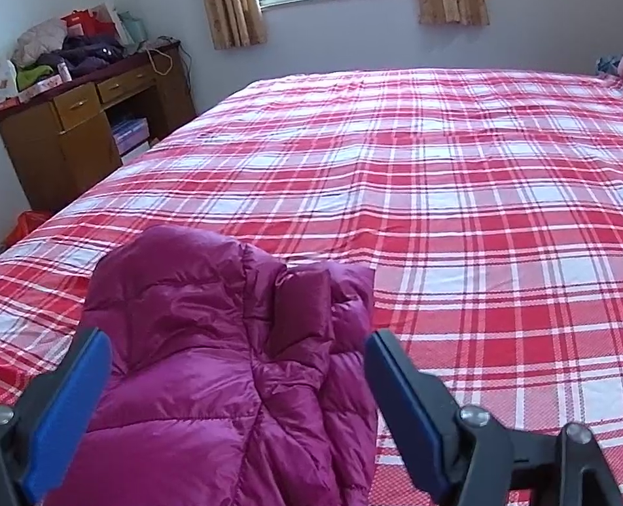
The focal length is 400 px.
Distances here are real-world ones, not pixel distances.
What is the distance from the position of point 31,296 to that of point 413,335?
0.478 metres

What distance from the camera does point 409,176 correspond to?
60.8 cm

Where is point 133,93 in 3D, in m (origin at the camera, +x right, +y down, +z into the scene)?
(-0.959, -0.885, 1.919)

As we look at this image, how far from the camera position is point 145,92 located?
6.911 ft

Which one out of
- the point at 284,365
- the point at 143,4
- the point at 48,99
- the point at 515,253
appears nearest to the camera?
the point at 284,365

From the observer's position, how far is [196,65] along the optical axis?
2294 millimetres

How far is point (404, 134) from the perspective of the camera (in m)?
0.759

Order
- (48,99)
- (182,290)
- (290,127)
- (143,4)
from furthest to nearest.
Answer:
(143,4) > (48,99) > (290,127) > (182,290)

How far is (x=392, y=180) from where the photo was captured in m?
0.604

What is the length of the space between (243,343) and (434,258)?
25.3 cm

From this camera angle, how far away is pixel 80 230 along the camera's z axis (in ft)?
1.939

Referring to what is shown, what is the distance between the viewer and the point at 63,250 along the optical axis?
538 mm

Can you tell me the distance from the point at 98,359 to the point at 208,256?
0.202m

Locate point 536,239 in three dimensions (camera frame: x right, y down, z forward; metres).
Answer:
(0.279, -0.012, 0.436)

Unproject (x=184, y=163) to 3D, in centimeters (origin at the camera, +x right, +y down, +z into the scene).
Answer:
(-25.8, -18.3, 77.8)

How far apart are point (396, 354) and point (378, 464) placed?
190mm

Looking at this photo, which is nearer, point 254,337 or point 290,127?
point 254,337

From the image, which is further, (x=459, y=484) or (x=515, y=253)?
(x=515, y=253)

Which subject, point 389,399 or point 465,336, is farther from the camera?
point 465,336

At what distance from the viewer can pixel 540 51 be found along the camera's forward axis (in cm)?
166.4

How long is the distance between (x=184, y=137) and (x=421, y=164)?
620 mm

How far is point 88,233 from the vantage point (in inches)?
22.80

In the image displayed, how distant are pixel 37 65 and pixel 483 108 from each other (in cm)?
199.5
